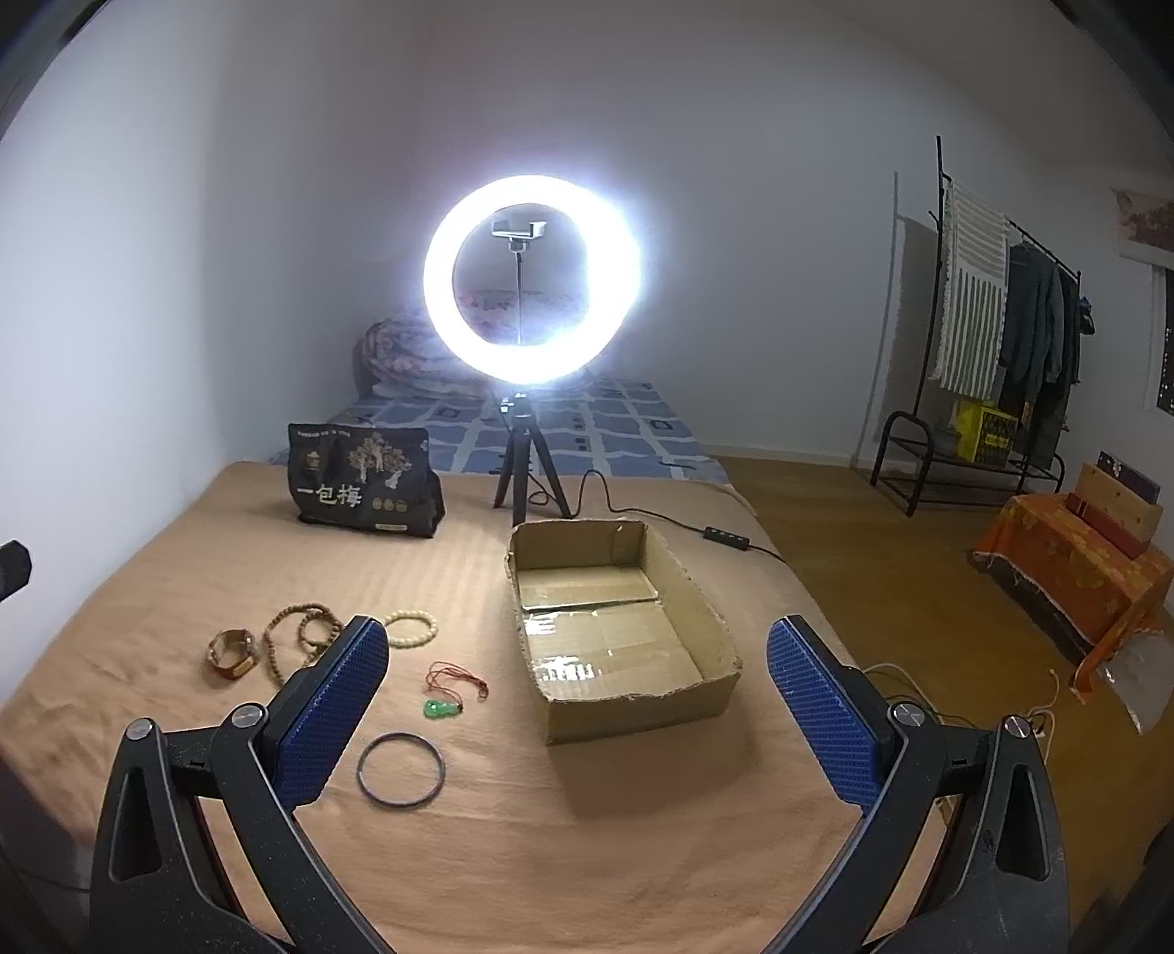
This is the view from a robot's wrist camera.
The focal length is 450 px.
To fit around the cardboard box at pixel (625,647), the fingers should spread 18.7 centimeters.
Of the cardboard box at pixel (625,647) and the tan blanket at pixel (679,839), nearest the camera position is the tan blanket.
